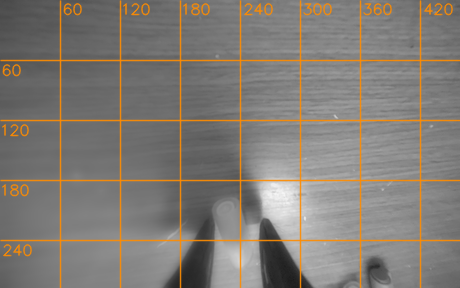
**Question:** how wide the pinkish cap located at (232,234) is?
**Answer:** About 1.5 cm.

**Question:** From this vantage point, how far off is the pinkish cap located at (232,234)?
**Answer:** 8.4 cm.

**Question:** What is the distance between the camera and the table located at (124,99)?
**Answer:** I'd say 7.3 cm.

